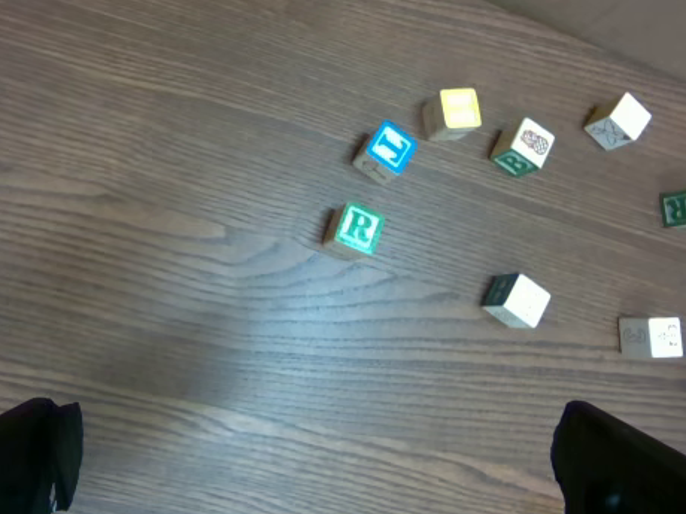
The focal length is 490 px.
the spot at pixel (591, 429) z-depth:
8.4 cm
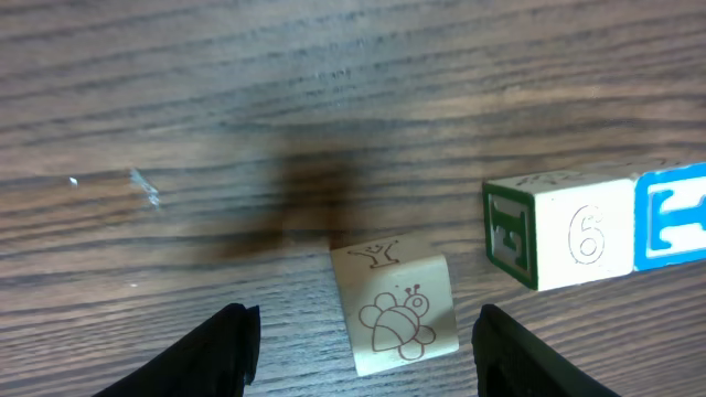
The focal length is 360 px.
the spot at pixel (616, 115) z-depth:
13.1 cm
